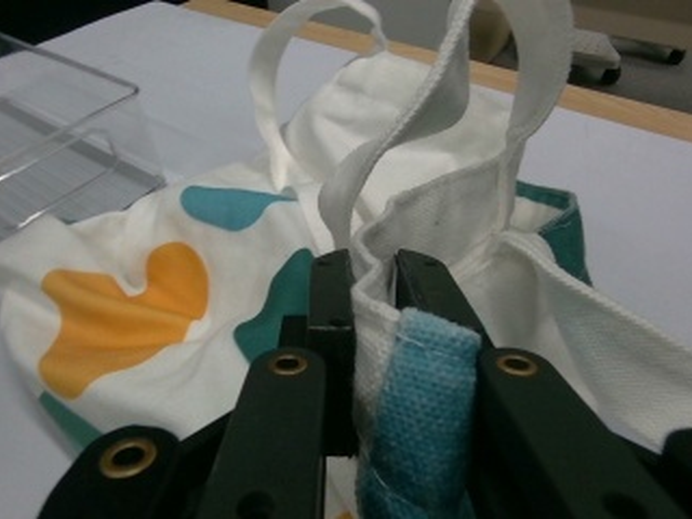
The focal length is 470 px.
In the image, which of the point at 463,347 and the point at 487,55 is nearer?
the point at 463,347

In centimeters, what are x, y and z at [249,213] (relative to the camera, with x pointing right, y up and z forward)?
(-4.7, 2.3, 22.9)

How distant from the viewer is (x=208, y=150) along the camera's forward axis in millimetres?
391

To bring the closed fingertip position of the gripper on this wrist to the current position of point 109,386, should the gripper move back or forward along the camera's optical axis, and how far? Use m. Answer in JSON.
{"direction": "forward", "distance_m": 0.087}

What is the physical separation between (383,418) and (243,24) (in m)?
0.61

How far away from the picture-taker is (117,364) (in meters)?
0.21

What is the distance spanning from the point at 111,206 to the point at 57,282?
113mm

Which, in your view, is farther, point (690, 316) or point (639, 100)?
point (639, 100)

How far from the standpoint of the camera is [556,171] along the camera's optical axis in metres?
0.36

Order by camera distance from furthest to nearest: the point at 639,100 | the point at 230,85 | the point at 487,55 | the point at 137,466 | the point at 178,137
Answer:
the point at 487,55, the point at 639,100, the point at 230,85, the point at 178,137, the point at 137,466

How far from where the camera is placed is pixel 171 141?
0.40 metres

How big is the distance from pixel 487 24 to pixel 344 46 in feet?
4.39

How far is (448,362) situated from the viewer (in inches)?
2.81

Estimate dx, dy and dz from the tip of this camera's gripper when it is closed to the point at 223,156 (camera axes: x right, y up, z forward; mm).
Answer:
(-106, 91, 271)

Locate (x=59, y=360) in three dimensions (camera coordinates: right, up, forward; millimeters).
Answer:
(-135, -47, 216)

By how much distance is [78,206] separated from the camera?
336 mm

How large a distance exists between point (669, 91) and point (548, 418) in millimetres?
2006

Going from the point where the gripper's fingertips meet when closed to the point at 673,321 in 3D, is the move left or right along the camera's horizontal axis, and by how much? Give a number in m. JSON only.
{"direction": "right", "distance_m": 0.178}

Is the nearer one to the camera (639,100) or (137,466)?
(137,466)

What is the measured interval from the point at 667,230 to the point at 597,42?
1718mm

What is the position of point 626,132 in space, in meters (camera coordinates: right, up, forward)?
(0.236, 0.107, 0.402)

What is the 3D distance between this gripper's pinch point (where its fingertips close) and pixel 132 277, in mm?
183

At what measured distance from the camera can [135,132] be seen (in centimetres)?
32.1

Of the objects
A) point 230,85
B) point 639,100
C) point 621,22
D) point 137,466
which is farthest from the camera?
point 639,100

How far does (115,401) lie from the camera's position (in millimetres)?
195

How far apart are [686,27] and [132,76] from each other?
51.69 inches

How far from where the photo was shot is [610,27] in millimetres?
1257
